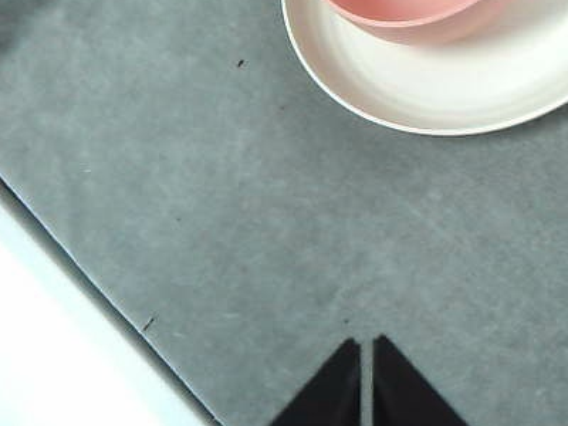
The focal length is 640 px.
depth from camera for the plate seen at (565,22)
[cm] 30.5 centimeters
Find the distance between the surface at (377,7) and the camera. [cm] 34.1 centimeters
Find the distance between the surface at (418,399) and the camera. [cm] 9.3 centimeters
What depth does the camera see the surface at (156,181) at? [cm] 38.8 centimeters
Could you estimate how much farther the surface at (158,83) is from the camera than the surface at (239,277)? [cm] 5.8 centimeters
